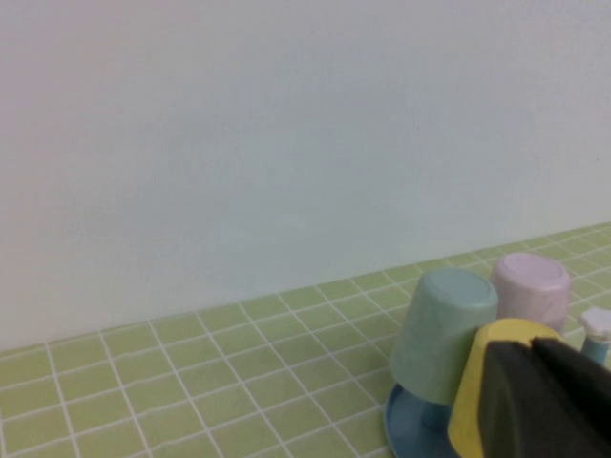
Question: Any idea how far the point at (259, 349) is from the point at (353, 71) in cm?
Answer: 30.8 cm

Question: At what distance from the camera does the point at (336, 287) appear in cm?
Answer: 72.1 cm

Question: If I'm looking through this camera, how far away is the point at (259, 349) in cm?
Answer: 60.3 cm

